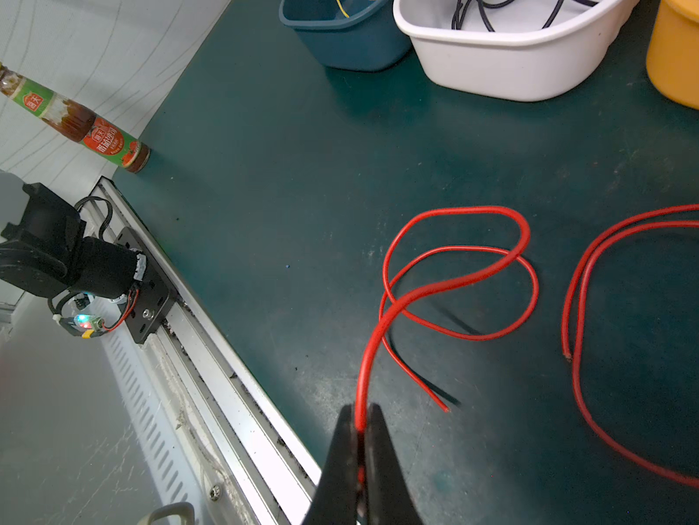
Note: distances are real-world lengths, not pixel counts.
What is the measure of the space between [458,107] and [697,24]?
14.1 cm

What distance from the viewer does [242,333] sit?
292 millimetres

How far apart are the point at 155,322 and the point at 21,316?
43.4 centimetres

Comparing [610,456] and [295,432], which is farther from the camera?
[295,432]

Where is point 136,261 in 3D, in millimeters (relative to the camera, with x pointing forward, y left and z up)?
(385, 269, 2)

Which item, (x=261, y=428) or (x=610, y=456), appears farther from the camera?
(x=261, y=428)

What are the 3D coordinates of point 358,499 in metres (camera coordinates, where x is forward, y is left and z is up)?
(0.072, -0.002, -0.053)

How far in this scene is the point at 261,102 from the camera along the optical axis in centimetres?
40.9

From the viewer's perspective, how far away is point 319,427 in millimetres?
224

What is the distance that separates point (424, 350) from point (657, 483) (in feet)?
0.399

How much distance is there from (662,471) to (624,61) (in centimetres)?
23.8

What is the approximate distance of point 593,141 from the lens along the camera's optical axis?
0.189 m

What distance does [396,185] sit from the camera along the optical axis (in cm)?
25.6

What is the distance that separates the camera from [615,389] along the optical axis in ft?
0.493

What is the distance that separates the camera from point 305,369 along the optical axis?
0.245 m

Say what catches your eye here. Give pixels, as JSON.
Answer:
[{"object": "looped red cable", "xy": [457, 213]}]

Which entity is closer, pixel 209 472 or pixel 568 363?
pixel 568 363

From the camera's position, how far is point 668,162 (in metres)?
0.166
